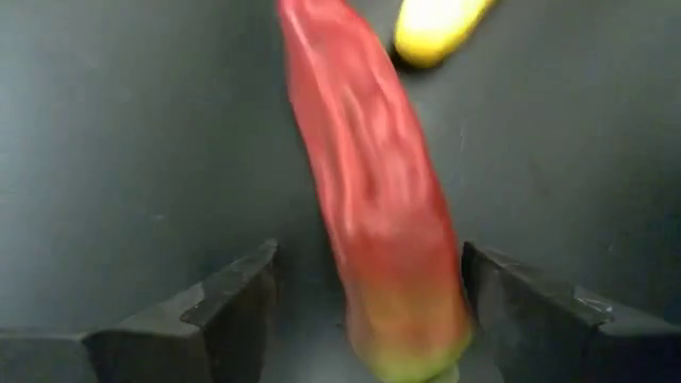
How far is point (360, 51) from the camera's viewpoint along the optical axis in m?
0.099

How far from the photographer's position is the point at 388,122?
0.097 metres

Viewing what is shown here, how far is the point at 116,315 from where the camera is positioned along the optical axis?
4.79 inches

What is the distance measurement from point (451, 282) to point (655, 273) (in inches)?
3.89

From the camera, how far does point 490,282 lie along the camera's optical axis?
89 millimetres

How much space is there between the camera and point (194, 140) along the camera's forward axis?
0.128 metres

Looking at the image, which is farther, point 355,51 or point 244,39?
point 244,39

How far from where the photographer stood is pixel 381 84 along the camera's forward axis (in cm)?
9.9

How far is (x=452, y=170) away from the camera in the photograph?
0.133 metres

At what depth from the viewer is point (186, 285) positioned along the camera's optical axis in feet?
0.406

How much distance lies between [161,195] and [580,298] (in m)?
0.130

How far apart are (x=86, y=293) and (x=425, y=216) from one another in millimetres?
121

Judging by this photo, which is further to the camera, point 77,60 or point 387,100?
point 77,60

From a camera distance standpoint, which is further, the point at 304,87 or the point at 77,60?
the point at 77,60

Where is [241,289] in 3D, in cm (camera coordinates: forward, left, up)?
(7.3, 2.2, -2.0)

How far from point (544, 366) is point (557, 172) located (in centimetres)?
9.0

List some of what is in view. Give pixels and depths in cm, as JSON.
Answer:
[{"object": "long red pepper", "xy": [371, 202], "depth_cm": 9.5}]

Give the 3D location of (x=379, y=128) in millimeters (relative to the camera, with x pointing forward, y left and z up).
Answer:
(96, -10, 19)
